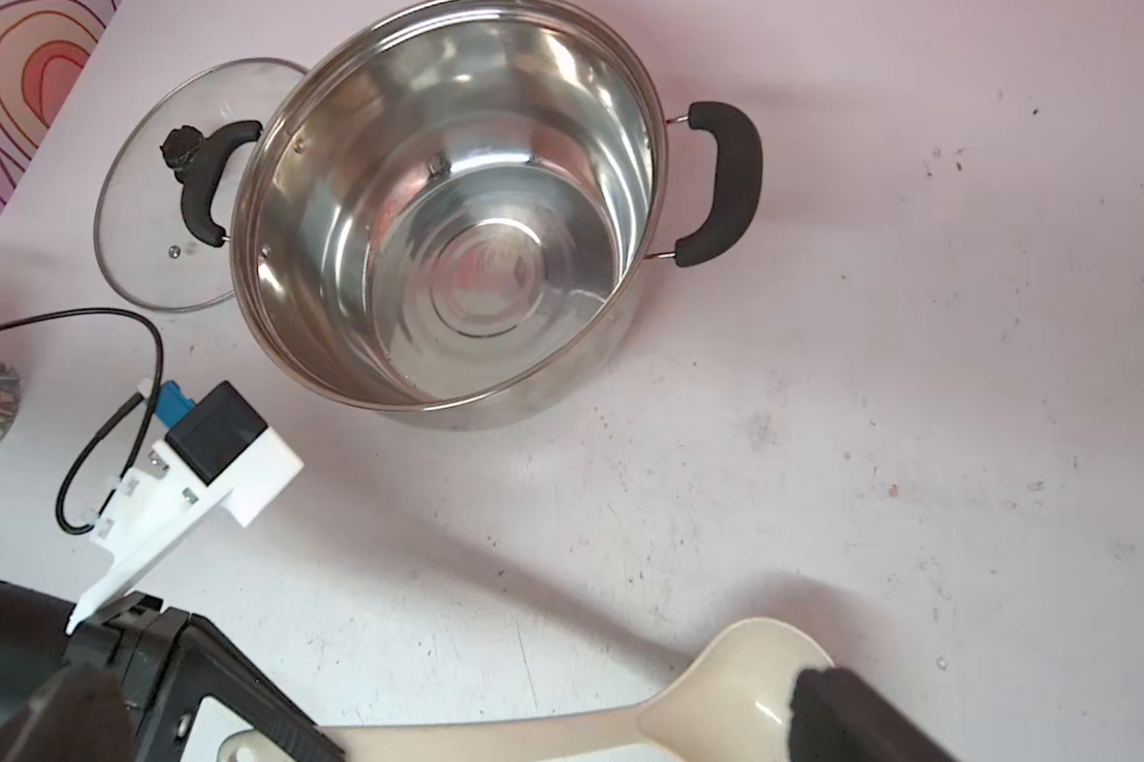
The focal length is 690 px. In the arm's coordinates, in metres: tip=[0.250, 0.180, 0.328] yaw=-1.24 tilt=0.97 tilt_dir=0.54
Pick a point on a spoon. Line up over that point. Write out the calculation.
Spoon: at (720, 717)
Spot straight below the gripper: (637, 702)
Offset right in the image ≈ 0.037 m
Offset up in the image ≈ -0.005 m
Image right, in the arm's axes = (cos(yaw), sin(yaw)) = (cos(-1.24), sin(-1.24)) = (0.325, -0.946)
Image up, in the arm's axes = (-sin(yaw), cos(yaw)) = (0.946, 0.325)
Move = offset right · image right + offset up · image up = 0.037 · (0.325, -0.946) + (-0.005) · (0.946, 0.325) = (0.007, -0.037) m
New position = tip + move = (0.250, 0.180) + (0.007, -0.037) = (0.257, 0.143) m
Length of the move = √(0.007² + (-0.037)²) = 0.038 m
Lined up before the move (within 0.02 m)? 0.038 ≥ 0.02, so no
